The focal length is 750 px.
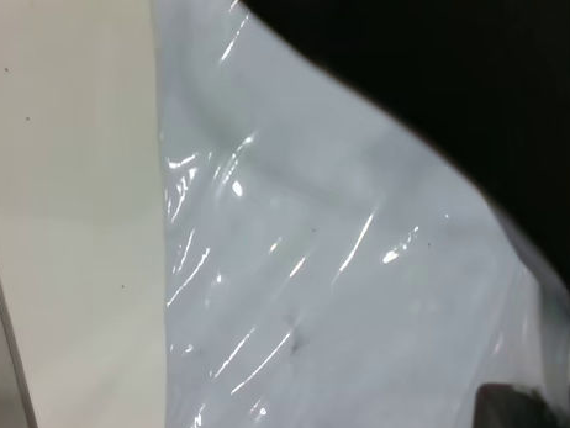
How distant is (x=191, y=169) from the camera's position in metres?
0.301

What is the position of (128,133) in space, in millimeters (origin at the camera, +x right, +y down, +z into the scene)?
(-66, -34, 316)

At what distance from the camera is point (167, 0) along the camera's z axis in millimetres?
312

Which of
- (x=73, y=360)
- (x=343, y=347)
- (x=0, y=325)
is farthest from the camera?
(x=0, y=325)

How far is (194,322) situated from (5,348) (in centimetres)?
39.6

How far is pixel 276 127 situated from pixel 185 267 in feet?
0.222

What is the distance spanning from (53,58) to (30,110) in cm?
2.6

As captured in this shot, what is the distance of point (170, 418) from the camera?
0.296 metres

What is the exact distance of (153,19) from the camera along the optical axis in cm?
31.4

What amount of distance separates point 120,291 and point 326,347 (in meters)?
0.102

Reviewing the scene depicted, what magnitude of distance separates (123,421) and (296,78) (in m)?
0.157

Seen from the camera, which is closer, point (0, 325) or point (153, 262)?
point (153, 262)

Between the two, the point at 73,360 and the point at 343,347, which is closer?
the point at 343,347

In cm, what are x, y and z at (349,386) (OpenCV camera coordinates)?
(2.1, 5.8, 25.0)

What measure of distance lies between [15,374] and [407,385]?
18.49 inches

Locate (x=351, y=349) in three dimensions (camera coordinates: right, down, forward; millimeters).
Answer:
(22, 46, 252)

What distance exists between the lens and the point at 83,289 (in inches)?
12.61

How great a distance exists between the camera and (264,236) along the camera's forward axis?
0.914 ft

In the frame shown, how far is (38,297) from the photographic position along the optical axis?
0.329 metres

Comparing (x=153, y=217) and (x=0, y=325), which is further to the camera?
(x=0, y=325)

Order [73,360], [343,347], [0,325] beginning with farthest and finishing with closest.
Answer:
[0,325] → [73,360] → [343,347]

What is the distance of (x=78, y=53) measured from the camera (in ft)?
1.075

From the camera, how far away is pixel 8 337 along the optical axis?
0.624m
